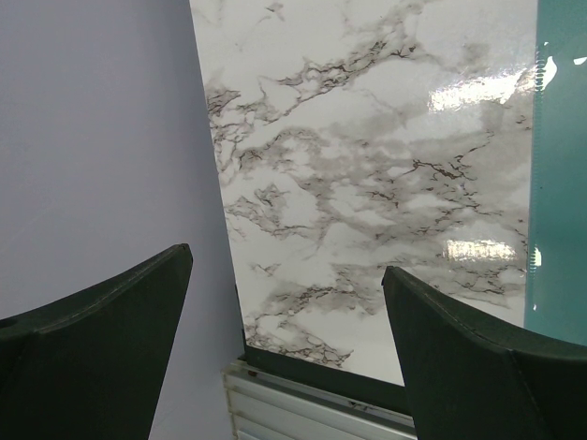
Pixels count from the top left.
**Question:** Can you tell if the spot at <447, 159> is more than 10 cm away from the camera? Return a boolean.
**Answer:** true

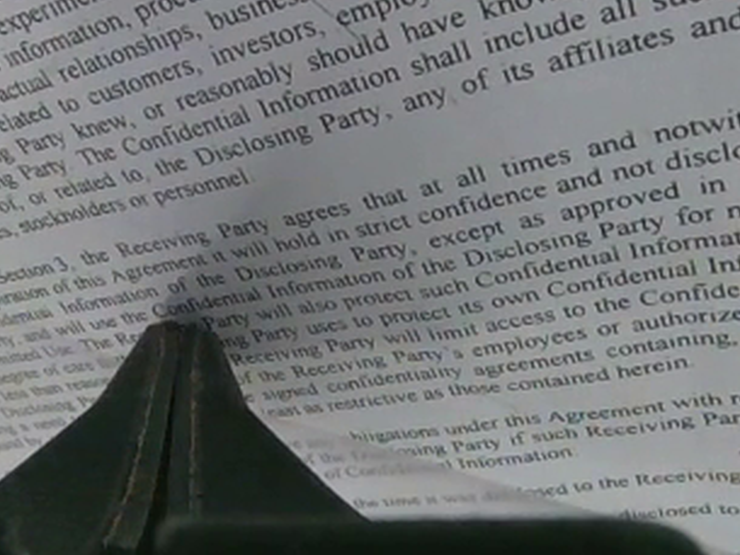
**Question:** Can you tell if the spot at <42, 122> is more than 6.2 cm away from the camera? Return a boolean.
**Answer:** true

